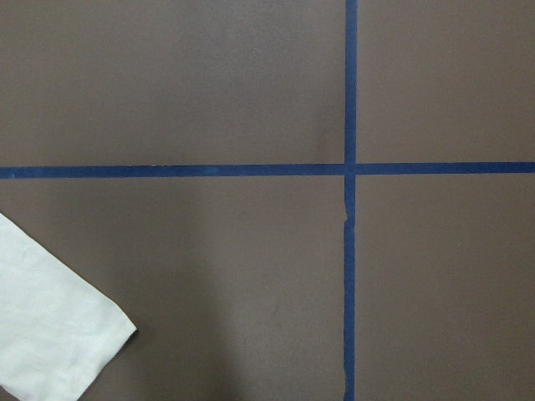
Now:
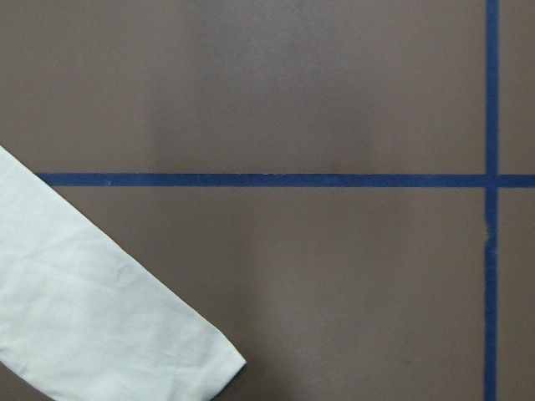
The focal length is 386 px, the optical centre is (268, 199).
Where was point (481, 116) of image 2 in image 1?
[339, 114]
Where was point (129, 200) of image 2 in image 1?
[31, 189]
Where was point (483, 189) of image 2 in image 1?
[343, 176]
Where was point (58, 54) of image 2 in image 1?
out of view
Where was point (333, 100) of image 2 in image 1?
[212, 100]
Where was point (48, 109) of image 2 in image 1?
out of view
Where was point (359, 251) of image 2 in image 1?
[237, 232]
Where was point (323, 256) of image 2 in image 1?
[206, 237]
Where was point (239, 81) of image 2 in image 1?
[127, 83]
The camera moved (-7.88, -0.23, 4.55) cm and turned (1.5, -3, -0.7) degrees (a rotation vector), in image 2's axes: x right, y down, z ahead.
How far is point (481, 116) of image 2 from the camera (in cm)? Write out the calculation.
Match in image 1: (339, 114)
Lens distortion: small
Without the rotation = (339, 114) rotated by (-1.5, 3, 0.7) degrees = (361, 125)
Disparity in x = 361 − 481 = -120 px
Pixels from centre = 361 − 268 = 93 px
Depth = (focal length × move right − pixels from centre × move ahead) / disparity = (386 × (-7.88) − 93 × 4.55) / (-120) = (-3041.68 − 423.15) / (-120) = -3464.83 / (-120) = 28.9 cm
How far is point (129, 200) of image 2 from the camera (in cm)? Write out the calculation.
Match in image 1: (31, 189)
Lens distortion: small
Without the rotation = (31, 189) rotated by (-1.5, 3, 0.7) degrees = (58, 197)
Disparity in x = 58 − 129 = -71 px
Pixels from centre = 58 − 268 = -210 px
Depth = (focal length × move right − pixels from centre × move ahead) / disparity = (386 × (-7.88) − (-210) × 4.55) / (-71) = (-3041.68 − (-955.5)) / (-71) = -2086.18 / (-71) = 29.4 cm
